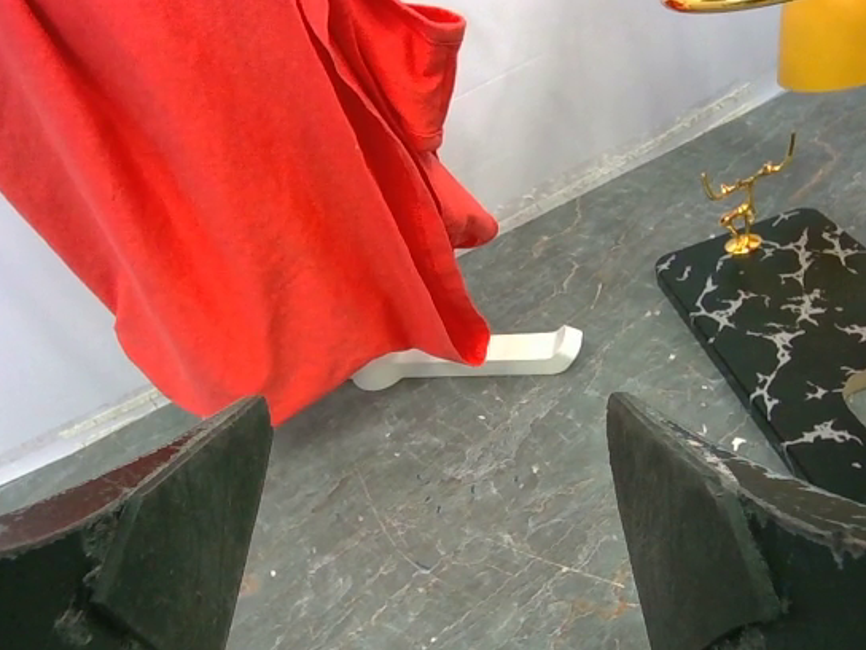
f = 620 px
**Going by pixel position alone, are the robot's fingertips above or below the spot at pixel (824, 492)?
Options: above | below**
above

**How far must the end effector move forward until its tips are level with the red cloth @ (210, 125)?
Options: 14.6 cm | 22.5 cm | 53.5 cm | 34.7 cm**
22.5 cm

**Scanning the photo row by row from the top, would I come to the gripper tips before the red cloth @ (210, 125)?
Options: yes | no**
no

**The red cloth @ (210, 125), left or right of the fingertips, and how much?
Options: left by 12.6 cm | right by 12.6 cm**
left by 12.6 cm

